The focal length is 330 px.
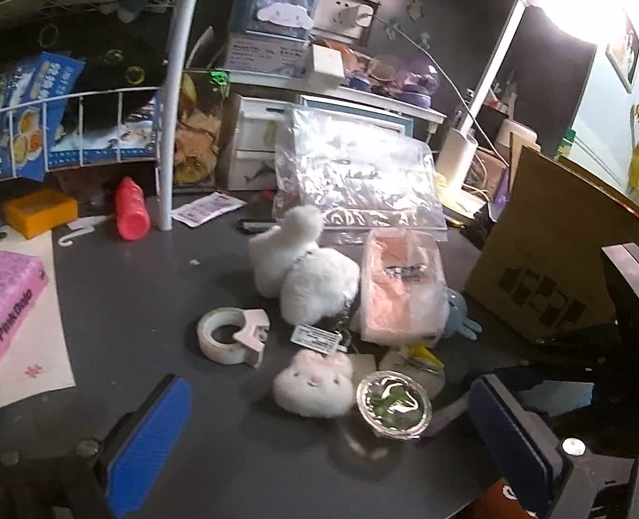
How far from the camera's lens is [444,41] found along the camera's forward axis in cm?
56.2

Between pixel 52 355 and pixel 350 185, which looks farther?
pixel 350 185

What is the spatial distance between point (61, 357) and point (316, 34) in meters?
0.585

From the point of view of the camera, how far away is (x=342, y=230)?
0.360 m

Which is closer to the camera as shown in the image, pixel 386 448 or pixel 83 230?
pixel 386 448

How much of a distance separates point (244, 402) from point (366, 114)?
1.267 feet

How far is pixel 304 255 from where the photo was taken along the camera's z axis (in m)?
0.239

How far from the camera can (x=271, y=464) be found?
0.489 ft

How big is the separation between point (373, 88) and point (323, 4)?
0.225m

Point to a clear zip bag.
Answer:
[359, 180]

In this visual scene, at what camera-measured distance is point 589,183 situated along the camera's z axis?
18.0 centimetres

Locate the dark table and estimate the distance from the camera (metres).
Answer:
(160, 304), 0.228 metres

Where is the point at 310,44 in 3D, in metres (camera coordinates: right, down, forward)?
(-0.013, -0.275, 0.358)

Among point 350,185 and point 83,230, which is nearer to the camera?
point 83,230

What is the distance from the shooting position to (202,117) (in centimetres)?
34.6

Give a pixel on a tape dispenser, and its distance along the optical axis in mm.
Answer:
[232, 335], 217 mm

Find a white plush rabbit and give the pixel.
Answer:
(302,266)

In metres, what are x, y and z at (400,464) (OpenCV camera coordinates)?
(0.047, 0.119, 0.162)

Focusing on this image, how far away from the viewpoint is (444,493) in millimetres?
146

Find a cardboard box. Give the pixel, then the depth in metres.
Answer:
[558,250], 0.232 metres

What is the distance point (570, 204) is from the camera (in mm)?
203

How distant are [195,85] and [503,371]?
40.7cm
